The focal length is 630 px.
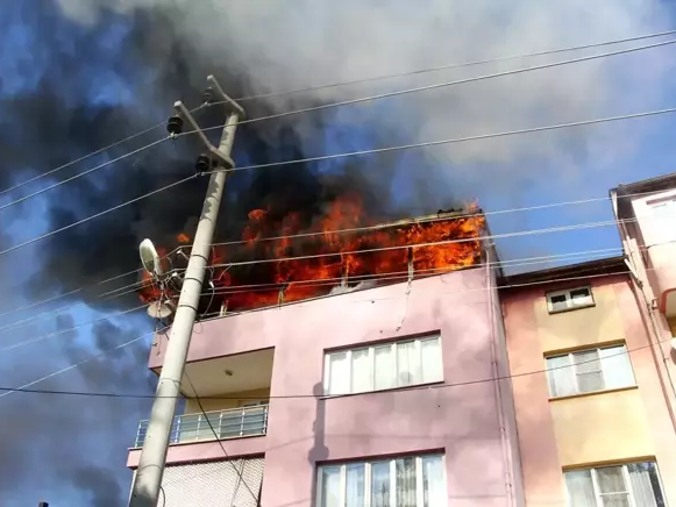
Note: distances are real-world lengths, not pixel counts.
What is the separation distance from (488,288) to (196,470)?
28.5 ft

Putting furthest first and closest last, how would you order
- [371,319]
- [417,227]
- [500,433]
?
[417,227]
[371,319]
[500,433]

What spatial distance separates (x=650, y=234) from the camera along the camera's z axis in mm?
16336

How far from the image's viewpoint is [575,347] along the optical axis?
1629cm

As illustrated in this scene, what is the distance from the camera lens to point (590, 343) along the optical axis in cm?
1622

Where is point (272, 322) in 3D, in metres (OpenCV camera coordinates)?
(-1.83, 1.94, 17.59)

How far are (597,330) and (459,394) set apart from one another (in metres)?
4.67

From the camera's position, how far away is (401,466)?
13.8 metres

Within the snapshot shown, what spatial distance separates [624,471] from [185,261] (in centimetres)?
1068

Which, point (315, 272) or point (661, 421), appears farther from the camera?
point (315, 272)

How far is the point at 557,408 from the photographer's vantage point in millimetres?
15364

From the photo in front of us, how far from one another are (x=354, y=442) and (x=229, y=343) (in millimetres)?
5172

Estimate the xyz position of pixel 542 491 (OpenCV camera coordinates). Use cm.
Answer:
(465, 541, 1425)

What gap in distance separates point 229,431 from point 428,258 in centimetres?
741

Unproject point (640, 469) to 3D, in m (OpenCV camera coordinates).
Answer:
(6.67, 4.76, 13.85)

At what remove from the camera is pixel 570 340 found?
16.5m

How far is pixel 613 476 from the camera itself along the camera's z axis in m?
14.0

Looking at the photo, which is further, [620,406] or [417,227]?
[417,227]

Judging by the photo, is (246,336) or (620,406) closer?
(620,406)

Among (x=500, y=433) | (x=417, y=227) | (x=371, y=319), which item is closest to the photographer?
(x=500, y=433)

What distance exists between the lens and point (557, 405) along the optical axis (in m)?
15.4

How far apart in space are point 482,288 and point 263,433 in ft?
21.7

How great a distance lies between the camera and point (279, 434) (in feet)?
49.6
